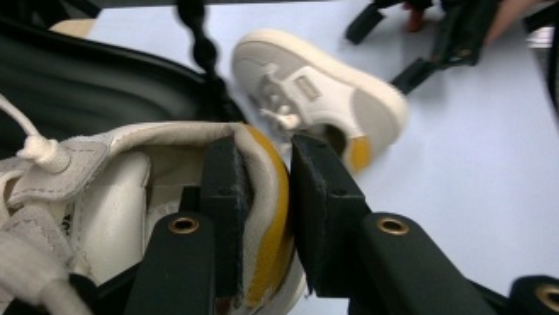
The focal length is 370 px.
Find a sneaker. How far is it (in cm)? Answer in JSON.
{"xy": [321, 99], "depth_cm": 28.0}
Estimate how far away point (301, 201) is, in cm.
8.9
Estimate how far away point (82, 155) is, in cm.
9.4
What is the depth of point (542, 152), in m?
0.29
